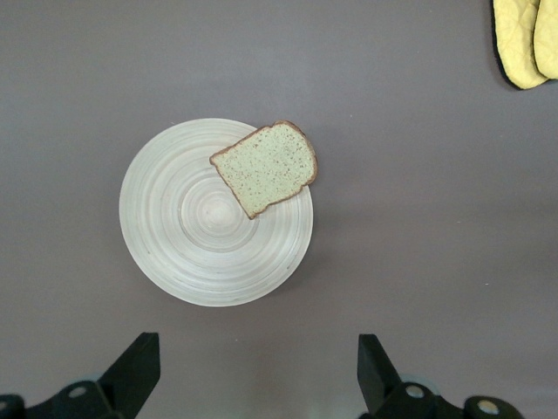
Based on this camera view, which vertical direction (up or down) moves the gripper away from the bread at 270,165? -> Down.
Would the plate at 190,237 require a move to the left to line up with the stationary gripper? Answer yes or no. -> No.
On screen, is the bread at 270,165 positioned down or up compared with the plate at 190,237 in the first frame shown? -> Up.
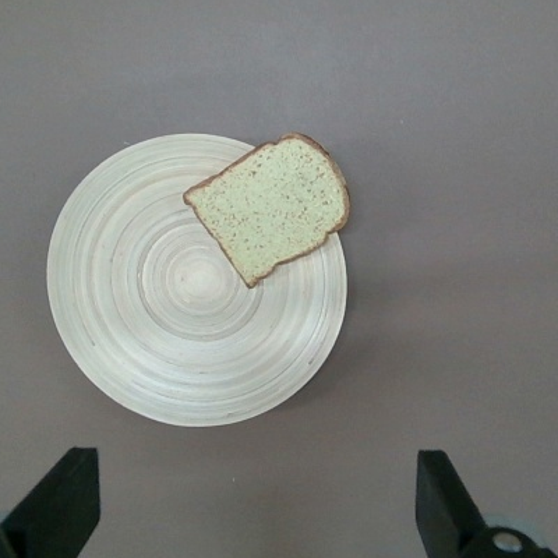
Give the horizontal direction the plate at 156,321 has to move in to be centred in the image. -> Right.
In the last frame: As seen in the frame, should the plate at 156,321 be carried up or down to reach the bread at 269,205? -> Up.
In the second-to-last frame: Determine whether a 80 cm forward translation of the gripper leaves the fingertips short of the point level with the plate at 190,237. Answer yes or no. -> No.
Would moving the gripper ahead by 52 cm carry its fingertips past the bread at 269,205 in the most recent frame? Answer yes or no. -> Yes.
